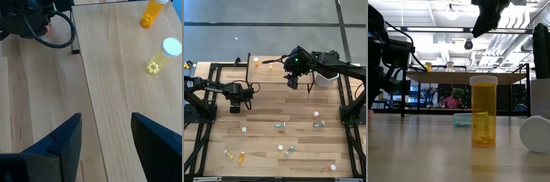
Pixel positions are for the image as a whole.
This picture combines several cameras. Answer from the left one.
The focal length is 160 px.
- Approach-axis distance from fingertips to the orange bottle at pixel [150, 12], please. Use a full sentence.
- Looking down the gripper's axis, the fingertips are behind the orange bottle at pixel [150, 12] by 19.8 cm.
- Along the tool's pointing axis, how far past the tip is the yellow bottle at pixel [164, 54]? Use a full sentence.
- Measured along the approach axis, the fingertips are short of the yellow bottle at pixel [164, 54] by 12.0 cm.
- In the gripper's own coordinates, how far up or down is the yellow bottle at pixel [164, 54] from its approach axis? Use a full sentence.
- The up/down move of the end effector in its own frame that lines it up with the yellow bottle at pixel [164, 54] is 2.6 cm up.
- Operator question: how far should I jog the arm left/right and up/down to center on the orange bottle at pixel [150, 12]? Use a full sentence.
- Aligning the claw with the orange bottle at pixel [150, 12] in the gripper's own frame takes 8.2 cm right and 8.3 cm up.
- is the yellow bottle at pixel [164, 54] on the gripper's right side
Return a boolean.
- True
